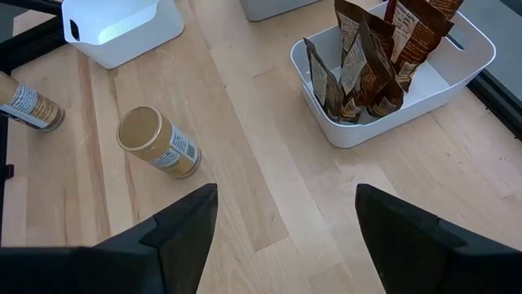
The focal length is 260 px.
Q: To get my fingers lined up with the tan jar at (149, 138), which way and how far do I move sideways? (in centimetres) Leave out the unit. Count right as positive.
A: -13.8
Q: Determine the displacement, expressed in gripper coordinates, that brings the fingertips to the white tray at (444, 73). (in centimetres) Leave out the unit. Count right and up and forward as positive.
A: 23.3, 2.6, 26.7
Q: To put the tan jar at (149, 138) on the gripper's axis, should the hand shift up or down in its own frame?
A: down
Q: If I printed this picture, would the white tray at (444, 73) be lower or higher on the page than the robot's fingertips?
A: Higher.
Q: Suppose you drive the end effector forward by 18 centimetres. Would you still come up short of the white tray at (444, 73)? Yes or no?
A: Yes.
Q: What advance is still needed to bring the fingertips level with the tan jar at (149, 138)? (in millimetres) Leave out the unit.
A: 185
